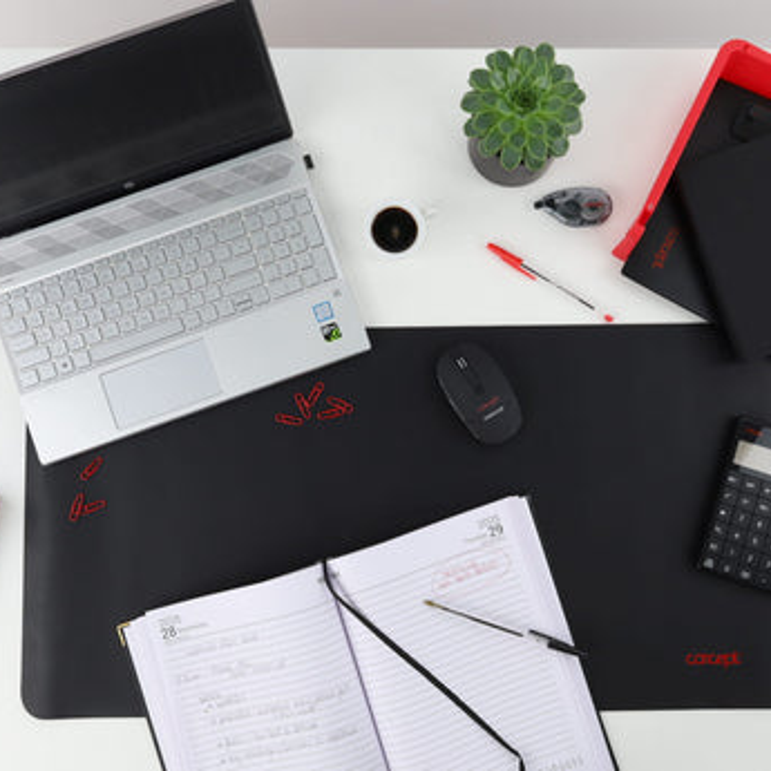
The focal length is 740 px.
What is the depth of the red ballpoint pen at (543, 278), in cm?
98.2
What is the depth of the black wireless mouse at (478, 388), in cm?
95.2
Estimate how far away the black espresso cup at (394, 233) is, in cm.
97.8
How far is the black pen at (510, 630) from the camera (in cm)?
90.5
